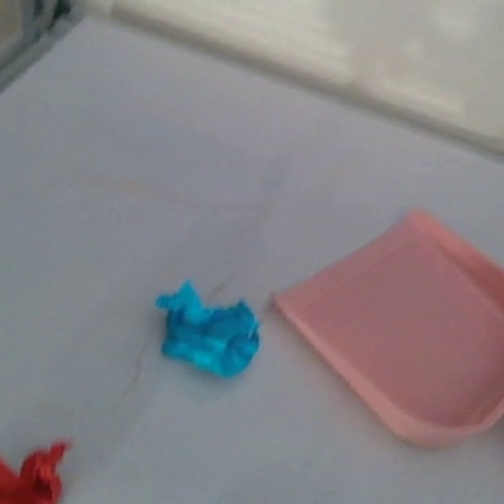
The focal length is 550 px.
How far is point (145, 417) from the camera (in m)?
0.269
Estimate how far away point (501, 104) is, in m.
0.478
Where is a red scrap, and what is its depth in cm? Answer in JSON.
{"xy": [11, 501], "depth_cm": 21.4}
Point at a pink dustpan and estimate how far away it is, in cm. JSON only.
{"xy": [412, 334], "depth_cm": 33.0}
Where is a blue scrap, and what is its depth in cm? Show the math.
Position in the image: (209, 329)
Edges: (166, 316), (258, 348)
Apparent size = √((258 - 166)² + (348 - 316)²) = 97 px
Physical size ≈ 5.1 cm
Distance = focal length × physical size / apparent size = 550 × 5.1 / 97 = 28.9 cm
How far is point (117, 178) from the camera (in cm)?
36.9
